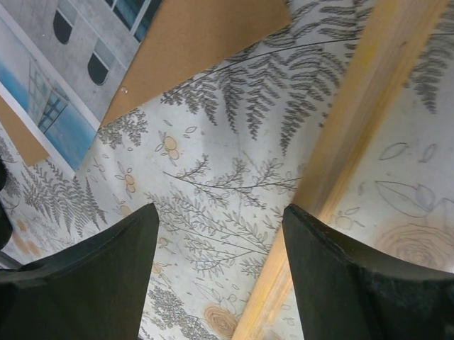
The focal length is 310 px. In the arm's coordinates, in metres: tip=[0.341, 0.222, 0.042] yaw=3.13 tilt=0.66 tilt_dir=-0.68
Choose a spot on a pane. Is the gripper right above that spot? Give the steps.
Pane: at (98, 71)
Going straight down, the gripper lands at: (254, 178)
Gap right in the picture ≈ -0.112 m
Gap up in the picture ≈ 0.053 m
Picture right, in the arm's axes = (cos(yaw), sin(yaw)) = (cos(3.13), sin(3.13)) = (-1.000, 0.012)
Picture up, in the arm's axes = (-sin(yaw), cos(yaw)) = (-0.012, -1.000)
Move = gap right * picture right + gap up * picture up = -0.112 * (-1.000, 0.012) + 0.053 * (-0.012, -1.000) = (0.111, -0.054) m
Goal = tip + move = (0.341, 0.222) + (0.111, -0.054) = (0.452, 0.168) m
Distance to move = sqrt(0.111^2 + (-0.054)^2) = 0.123 m
Lined up (within 0.02 m)? 0.123 >= 0.02, so no
